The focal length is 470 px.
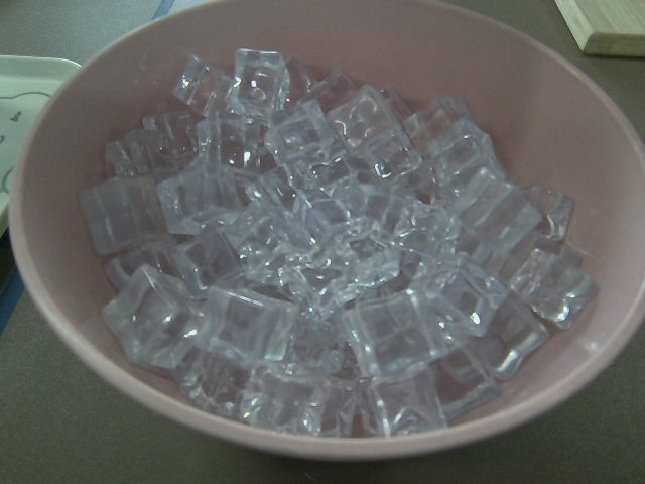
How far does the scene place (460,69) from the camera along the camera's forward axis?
0.708ft

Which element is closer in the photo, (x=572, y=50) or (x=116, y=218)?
(x=116, y=218)

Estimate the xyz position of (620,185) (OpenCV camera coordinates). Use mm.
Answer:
(106, -21, 166)

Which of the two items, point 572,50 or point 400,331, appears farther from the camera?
point 572,50

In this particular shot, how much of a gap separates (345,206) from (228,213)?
4.7 centimetres

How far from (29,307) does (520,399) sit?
217 mm

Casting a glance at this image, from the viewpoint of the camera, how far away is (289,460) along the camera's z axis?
0.602 feet

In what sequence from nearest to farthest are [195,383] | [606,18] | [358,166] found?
[195,383] < [358,166] < [606,18]

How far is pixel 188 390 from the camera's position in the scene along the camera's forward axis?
144 mm

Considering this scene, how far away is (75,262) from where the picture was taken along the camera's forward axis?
151mm

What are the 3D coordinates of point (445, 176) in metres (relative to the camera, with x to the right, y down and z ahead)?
(0.052, -0.029, 0.199)

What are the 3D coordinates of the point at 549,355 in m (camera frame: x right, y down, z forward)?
(0.072, 0.035, 0.149)

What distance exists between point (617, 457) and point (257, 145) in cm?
19.7

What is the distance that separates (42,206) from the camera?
0.14 m

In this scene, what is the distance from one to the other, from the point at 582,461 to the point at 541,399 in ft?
0.37

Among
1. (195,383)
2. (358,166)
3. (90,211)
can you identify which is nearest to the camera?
(195,383)

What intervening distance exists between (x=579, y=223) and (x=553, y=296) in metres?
0.04

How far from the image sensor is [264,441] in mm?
96

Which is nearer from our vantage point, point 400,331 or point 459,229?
point 400,331

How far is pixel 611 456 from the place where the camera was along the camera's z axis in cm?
18.8

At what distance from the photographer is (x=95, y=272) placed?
0.16m

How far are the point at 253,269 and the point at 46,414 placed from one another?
4.28 inches

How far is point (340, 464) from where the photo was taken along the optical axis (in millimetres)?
184
